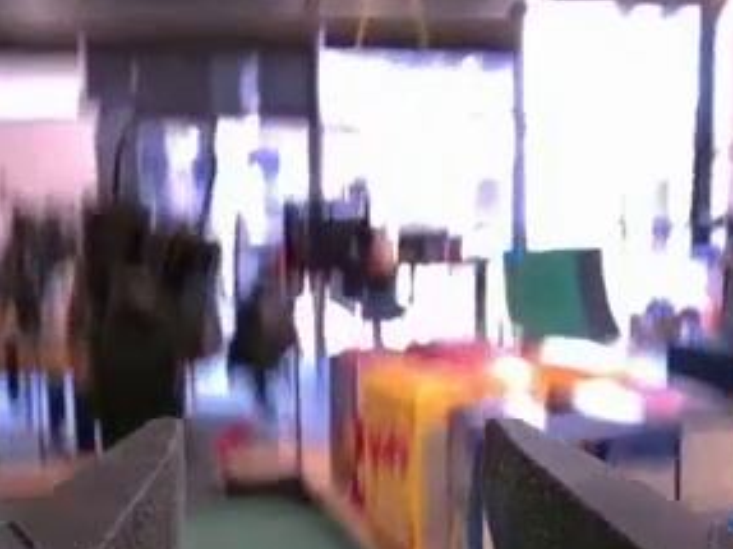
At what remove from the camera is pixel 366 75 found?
14.139 feet

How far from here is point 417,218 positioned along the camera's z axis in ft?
14.375

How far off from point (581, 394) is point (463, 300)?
340.3 centimetres

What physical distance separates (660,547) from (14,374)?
159.3cm

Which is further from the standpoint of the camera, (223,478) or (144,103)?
(144,103)

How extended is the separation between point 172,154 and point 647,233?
253.6 cm

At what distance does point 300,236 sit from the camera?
3.586 m

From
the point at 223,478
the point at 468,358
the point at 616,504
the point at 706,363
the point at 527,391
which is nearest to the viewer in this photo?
the point at 616,504

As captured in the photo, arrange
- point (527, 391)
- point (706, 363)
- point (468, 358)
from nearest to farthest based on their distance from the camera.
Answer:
point (527, 391), point (468, 358), point (706, 363)

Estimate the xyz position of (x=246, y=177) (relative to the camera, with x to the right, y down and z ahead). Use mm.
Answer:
(-598, -476, 4151)

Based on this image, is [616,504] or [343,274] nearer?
[616,504]

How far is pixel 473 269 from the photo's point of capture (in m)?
3.896

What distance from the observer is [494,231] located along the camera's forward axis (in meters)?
4.473

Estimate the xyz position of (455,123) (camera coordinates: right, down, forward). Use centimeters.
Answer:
(44.3, -76.3, 441.6)

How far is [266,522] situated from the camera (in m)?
0.731

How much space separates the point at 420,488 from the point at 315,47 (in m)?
3.966

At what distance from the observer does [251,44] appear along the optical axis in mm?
4186

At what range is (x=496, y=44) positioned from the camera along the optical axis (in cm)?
449.6

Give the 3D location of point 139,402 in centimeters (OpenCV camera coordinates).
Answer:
(-19.1, 10.7, 68.5)

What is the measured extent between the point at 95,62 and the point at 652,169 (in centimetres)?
292.5

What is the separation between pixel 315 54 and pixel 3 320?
119.06 inches

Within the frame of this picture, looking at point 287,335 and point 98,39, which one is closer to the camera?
point 287,335

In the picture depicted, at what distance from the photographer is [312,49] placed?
4258mm
